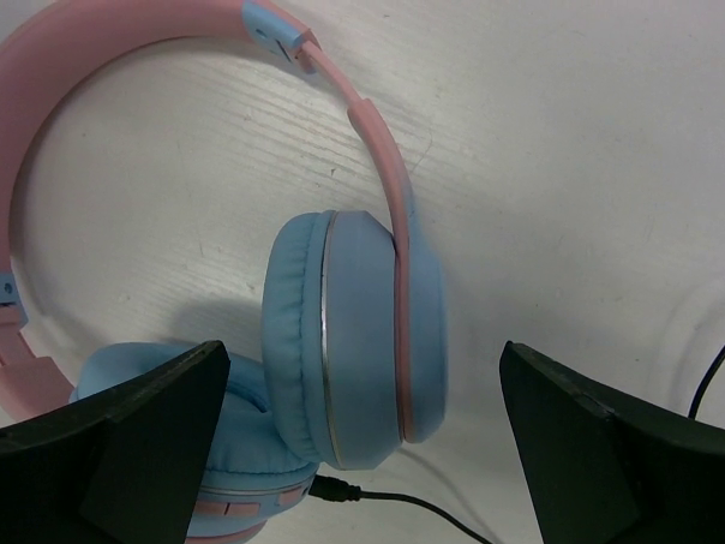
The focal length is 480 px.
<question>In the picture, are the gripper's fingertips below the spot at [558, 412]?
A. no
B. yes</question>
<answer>A</answer>
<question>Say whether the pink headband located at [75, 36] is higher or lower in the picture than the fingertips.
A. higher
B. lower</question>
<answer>A</answer>
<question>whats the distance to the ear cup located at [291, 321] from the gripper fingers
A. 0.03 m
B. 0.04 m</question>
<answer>A</answer>
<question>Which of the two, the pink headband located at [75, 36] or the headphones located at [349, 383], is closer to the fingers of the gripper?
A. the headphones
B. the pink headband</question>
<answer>A</answer>
